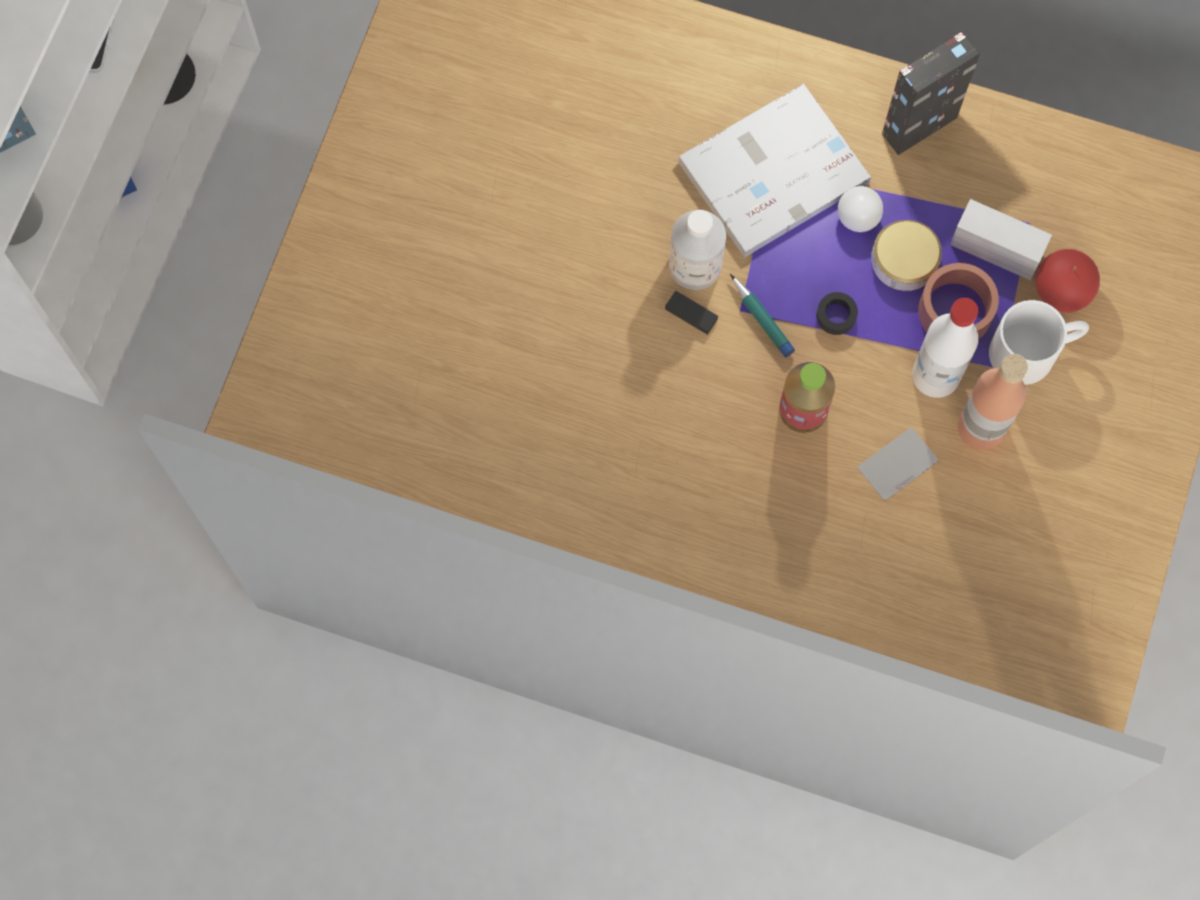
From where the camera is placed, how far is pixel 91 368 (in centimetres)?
351.5

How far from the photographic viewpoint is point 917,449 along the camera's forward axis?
2763 mm

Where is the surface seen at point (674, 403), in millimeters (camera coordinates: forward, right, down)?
(2782, 92, -58)

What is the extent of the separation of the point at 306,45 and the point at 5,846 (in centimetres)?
136.4

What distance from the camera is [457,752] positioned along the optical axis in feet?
10.995

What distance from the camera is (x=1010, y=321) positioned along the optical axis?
278.1cm

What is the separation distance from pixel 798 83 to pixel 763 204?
18.7cm

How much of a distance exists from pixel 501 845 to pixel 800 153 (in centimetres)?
113.7

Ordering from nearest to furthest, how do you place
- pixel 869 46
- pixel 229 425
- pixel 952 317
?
pixel 952 317 < pixel 229 425 < pixel 869 46

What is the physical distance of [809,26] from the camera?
3349 millimetres

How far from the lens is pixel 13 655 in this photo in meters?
3.395

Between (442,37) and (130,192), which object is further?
(130,192)

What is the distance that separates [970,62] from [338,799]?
1432 mm

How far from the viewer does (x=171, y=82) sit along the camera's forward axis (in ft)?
10.900

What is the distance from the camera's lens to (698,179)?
2845 millimetres

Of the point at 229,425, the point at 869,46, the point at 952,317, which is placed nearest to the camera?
the point at 952,317

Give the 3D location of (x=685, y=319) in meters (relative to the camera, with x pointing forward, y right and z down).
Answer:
(2.805, 0.107, -0.163)

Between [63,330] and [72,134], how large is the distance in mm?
364

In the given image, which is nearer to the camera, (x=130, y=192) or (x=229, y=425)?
(x=229, y=425)

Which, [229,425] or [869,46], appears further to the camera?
[869,46]

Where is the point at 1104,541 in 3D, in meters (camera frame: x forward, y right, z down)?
(2.730, 0.614, 0.111)

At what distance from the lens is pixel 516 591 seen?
2.685 metres

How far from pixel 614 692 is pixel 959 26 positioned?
3.500 ft
